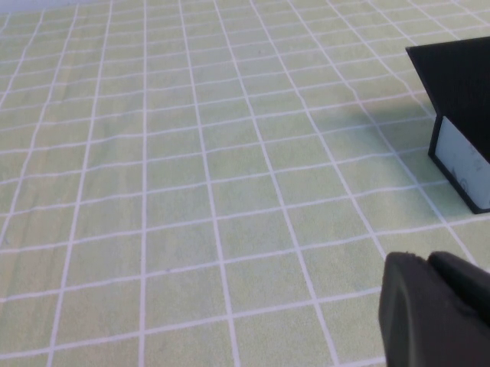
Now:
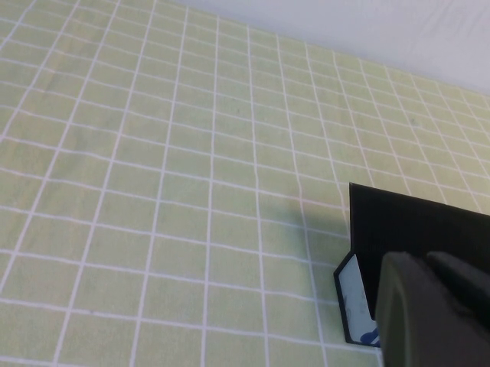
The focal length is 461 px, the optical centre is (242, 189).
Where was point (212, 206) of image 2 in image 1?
[263, 138]
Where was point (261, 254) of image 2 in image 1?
[335, 163]
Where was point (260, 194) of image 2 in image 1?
[311, 112]
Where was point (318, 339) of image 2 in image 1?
[438, 221]
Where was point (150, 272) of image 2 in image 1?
[218, 216]
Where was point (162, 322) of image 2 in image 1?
[248, 257]
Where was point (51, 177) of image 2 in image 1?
[89, 167]
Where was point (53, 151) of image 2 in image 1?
[84, 146]
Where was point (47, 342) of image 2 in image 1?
[128, 312]
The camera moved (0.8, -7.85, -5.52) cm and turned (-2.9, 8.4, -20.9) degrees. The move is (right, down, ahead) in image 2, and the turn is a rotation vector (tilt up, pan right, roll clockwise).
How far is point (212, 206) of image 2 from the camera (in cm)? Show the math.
In image 1: (263, 138)
Lens distortion: small
Without the rotation = (263, 138) rotated by (2.9, -8.4, 20.9) degrees = (218, 113)
Parallax in y = 113 − 206 = -93 px
Pixels from centre = 113 − 189 = -76 px
Depth = (focal length × move down − pixels from centre × move ahead) / parallax = (461 × (-7.85) − (-76) × (-5.52)) / (-93) = (-3618.85 − 419.52) / (-93) = -4038.37 / (-93) = 43.4 cm
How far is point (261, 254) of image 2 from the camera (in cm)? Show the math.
In image 1: (335, 163)
Lens distortion: small
Without the rotation = (335, 163) rotated by (2.9, -8.4, 20.9) degrees = (275, 163)
Parallax in y = 163 − 254 = -91 px
Pixels from centre = 163 − 189 = -26 px
Depth = (focal length × move down − pixels from centre × move ahead) / parallax = (461 × (-7.85) − (-26) × (-5.52)) / (-91) = (-3618.85 − 143.52) / (-91) = -3762.37 / (-91) = 41.3 cm
